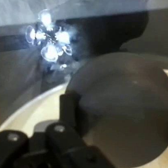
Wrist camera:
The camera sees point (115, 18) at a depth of 25.5 cm.
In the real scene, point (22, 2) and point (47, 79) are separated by 7.3 cm, point to point.
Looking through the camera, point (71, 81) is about 16.9 cm away.
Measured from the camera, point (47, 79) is 27.7 cm away.
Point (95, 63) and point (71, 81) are 1.7 cm apart.
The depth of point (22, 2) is 24.7 cm.
